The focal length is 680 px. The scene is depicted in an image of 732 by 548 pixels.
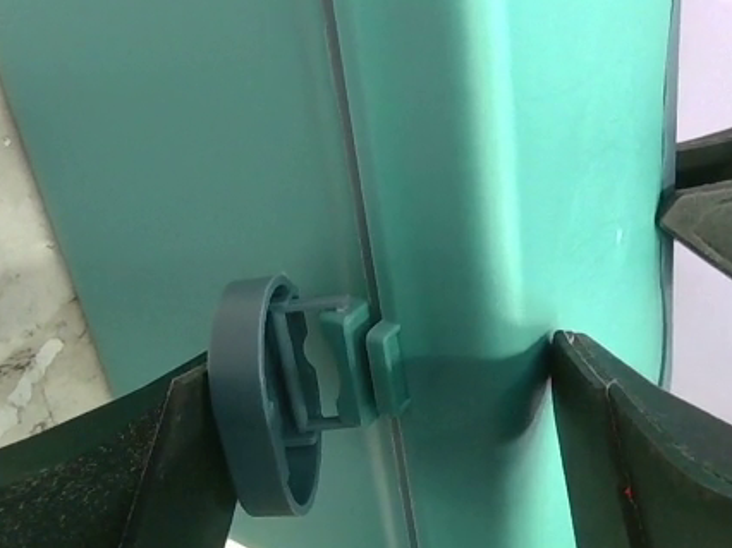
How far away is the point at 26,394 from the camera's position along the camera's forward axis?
0.217 m

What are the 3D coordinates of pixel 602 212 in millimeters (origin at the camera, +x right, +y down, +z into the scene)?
(59, -16, 164)

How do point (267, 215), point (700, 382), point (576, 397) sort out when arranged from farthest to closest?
point (700, 382) → point (267, 215) → point (576, 397)

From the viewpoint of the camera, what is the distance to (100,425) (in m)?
0.096

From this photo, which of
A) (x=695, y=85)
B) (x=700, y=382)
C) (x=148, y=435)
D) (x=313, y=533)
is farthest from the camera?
(x=700, y=382)

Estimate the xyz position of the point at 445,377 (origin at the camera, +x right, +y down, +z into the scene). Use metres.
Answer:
(0.016, 0.021, 0.136)

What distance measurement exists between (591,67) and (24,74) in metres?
0.146

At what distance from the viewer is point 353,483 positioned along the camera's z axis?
6.65 inches

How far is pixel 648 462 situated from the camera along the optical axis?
0.260 feet

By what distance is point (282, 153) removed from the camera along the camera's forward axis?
0.139 meters

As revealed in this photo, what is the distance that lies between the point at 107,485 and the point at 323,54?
79 mm

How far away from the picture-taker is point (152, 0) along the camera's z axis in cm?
14.6

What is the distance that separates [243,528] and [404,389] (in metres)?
0.108

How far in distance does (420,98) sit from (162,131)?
7.3 centimetres

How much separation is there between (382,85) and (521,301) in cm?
4.9

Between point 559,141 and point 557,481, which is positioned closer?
point 559,141

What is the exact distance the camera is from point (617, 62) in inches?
6.28

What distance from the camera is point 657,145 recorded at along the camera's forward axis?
0.202 m

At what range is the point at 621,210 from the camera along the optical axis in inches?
7.03

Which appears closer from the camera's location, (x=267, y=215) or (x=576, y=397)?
(x=576, y=397)

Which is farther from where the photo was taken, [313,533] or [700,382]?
[700,382]

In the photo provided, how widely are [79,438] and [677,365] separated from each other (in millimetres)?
789

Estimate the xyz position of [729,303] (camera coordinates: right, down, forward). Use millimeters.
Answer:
(406, 33, 714)
